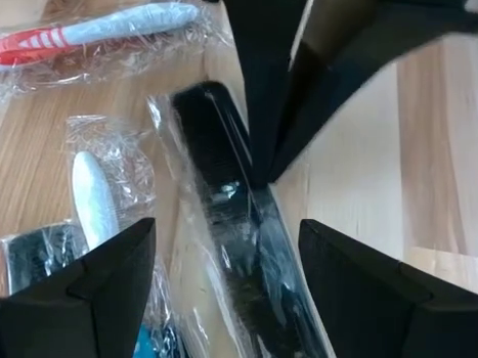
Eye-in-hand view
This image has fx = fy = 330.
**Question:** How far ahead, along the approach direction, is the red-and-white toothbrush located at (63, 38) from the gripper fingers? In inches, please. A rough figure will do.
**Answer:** 2 in

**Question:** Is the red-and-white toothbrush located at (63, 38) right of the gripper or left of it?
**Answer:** left

